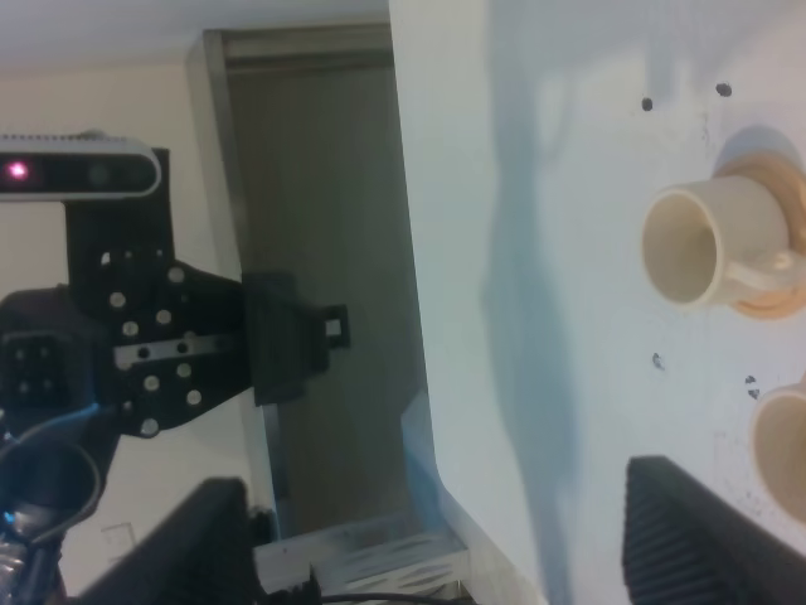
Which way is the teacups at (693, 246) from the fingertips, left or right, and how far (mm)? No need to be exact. right: 131 millimeters
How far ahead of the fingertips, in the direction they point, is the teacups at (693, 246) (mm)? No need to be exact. around 220 millimeters
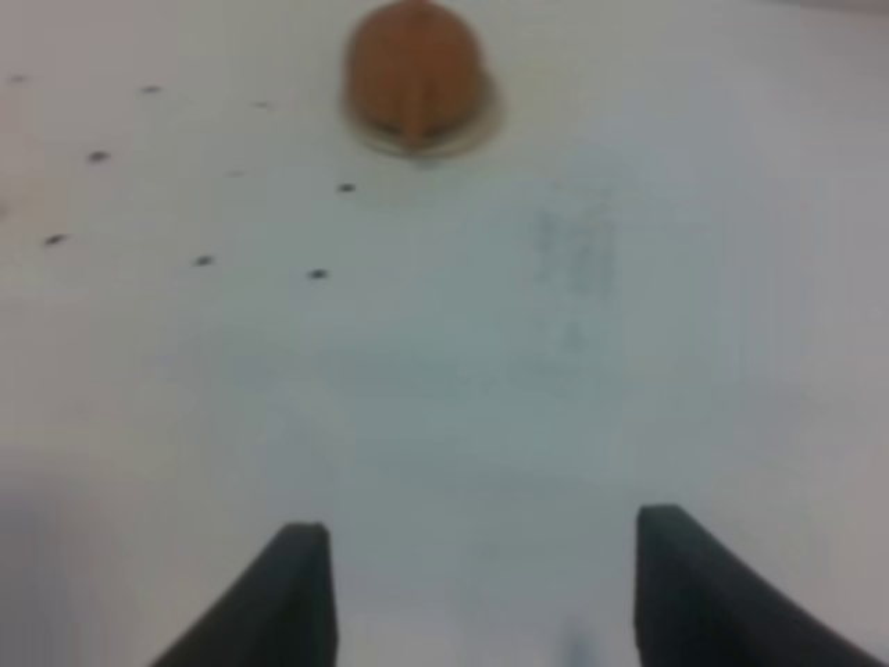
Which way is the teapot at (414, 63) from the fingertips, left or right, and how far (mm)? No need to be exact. left: 9 millimeters
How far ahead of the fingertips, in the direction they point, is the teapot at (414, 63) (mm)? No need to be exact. around 426 millimeters
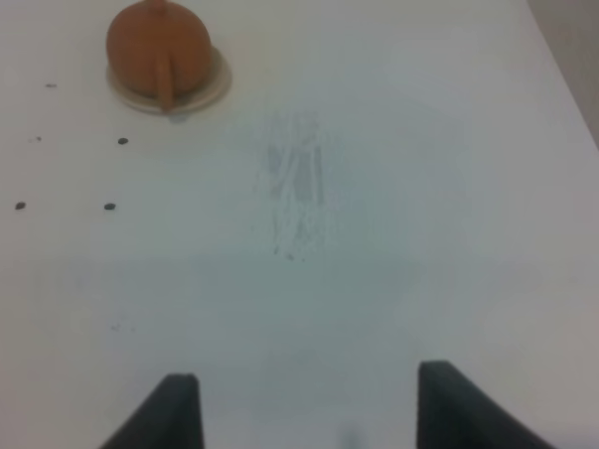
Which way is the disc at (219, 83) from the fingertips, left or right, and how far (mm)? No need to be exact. left: 45 millimeters
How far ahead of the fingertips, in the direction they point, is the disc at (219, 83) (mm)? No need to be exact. around 445 millimeters
